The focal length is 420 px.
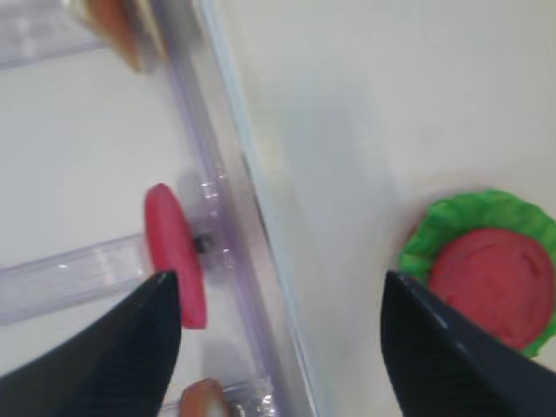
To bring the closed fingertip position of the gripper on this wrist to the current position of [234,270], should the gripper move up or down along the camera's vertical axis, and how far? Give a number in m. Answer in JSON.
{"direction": "down", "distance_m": 0.025}

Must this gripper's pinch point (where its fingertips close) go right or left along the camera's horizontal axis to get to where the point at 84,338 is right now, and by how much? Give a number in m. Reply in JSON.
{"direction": "left", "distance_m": 0.038}

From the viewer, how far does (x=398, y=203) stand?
0.28 meters

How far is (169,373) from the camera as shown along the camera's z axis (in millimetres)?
110

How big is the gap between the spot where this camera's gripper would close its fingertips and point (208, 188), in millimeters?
161

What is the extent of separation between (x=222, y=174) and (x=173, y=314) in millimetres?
168

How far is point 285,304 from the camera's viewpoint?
0.28 m

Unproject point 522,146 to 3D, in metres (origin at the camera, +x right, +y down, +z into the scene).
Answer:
(0.165, -0.029, 0.290)

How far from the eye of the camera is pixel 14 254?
267mm

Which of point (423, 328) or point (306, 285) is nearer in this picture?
point (423, 328)

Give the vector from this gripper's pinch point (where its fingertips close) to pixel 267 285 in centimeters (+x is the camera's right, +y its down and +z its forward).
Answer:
(-0.9, 3.5, 15.9)

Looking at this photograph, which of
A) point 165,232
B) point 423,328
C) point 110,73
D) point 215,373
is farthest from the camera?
point 215,373

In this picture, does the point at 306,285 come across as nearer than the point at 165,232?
No

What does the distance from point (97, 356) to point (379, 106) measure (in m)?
0.24

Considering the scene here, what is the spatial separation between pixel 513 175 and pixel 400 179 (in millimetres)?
79

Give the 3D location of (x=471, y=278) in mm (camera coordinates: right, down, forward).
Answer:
(115, 53, 257)

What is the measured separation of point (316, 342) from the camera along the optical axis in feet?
0.94

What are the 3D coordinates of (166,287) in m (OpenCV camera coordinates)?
(-0.028, 0.024, 0.105)

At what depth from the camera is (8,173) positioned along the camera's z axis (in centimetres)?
26.3

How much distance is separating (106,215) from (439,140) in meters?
0.22

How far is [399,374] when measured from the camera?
10.5 centimetres

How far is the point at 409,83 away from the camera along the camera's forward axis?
0.28 metres

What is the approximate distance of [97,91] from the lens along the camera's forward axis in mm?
264

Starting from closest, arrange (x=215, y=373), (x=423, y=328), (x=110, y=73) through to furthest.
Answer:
(x=423, y=328) → (x=110, y=73) → (x=215, y=373)

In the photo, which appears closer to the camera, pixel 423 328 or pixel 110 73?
pixel 423 328

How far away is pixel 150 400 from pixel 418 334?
61 mm

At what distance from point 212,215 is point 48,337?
0.13 m
